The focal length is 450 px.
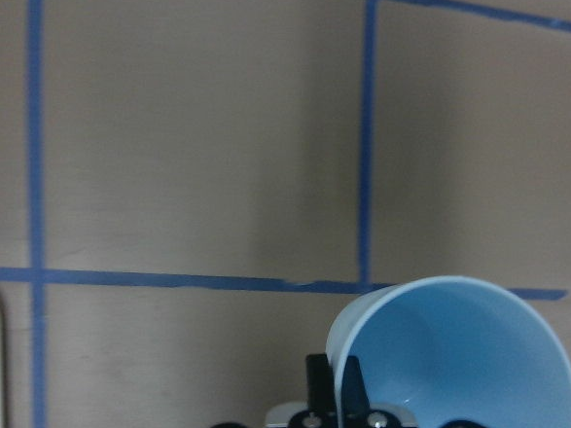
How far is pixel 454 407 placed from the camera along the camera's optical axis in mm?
194

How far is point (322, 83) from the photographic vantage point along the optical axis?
0.350 metres

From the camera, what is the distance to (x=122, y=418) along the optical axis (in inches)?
13.12

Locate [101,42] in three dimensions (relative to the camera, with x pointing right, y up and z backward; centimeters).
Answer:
(-13.0, 12.1, -32.3)

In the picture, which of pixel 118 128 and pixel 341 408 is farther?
pixel 118 128

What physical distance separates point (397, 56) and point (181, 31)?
167 millimetres

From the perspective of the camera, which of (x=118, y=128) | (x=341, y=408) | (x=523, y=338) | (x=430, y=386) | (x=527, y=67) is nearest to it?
(x=341, y=408)

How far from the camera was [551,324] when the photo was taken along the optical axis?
389 millimetres

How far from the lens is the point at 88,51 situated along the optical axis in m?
0.322

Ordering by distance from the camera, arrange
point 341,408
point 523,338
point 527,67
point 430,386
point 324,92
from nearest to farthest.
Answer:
1. point 341,408
2. point 523,338
3. point 430,386
4. point 324,92
5. point 527,67

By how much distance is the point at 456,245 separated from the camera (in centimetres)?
37.2

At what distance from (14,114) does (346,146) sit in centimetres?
23.9

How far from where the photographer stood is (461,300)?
0.187 meters

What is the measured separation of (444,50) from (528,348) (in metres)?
0.272

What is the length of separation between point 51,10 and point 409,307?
0.307 meters

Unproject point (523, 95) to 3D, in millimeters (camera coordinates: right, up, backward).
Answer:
(202, 100, -379)

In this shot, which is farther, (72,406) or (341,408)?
(72,406)

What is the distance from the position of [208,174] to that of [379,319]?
0.591ft

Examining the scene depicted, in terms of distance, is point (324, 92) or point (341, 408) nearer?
point (341, 408)

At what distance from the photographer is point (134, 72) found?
0.327 meters

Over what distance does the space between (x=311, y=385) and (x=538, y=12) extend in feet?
1.282

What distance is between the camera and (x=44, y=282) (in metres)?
0.322

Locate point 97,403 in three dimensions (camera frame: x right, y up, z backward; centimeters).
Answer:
(-13.7, -13.8, -33.0)
